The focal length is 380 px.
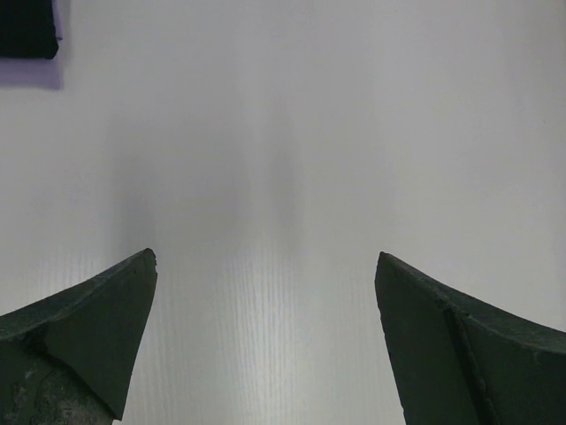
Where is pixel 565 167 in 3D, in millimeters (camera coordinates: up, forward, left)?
(56, 494, -358)

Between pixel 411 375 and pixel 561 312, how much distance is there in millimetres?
455

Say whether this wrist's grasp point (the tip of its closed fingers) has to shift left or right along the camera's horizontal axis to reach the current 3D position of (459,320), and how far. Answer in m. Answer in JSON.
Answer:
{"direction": "right", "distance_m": 0.047}

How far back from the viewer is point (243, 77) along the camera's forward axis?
0.349 m

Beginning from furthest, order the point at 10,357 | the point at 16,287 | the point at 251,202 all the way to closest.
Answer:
the point at 251,202, the point at 16,287, the point at 10,357

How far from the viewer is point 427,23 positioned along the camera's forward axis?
1.453 feet

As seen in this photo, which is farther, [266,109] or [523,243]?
[523,243]

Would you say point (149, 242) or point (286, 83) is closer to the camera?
point (149, 242)

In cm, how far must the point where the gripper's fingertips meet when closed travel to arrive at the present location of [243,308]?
18.4

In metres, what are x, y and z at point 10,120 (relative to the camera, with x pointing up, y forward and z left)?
(0.068, 0.274, 0.203)

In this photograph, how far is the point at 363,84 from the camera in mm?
396

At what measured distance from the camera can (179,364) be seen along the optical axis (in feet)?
0.969

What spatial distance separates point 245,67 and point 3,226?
0.236m

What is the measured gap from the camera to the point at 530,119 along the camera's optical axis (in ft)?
1.583

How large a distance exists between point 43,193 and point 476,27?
0.503m

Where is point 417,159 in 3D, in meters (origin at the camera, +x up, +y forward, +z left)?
(0.055, 0.409, -0.142)

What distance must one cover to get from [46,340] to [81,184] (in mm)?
245

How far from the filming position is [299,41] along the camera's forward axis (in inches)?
14.79

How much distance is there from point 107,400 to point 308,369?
257mm

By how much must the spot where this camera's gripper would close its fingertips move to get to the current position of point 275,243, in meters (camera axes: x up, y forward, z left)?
(-0.008, 0.189, 0.000)

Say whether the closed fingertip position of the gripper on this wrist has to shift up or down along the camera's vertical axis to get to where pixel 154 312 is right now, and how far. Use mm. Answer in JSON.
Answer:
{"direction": "down", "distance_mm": 59}

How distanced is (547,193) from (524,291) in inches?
5.06

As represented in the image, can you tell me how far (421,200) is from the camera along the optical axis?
0.403 m

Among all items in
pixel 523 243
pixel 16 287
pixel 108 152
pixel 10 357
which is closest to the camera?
pixel 10 357

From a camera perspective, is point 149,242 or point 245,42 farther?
point 245,42

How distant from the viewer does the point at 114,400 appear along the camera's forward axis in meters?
0.106

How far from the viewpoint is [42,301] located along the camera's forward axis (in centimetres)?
9.1
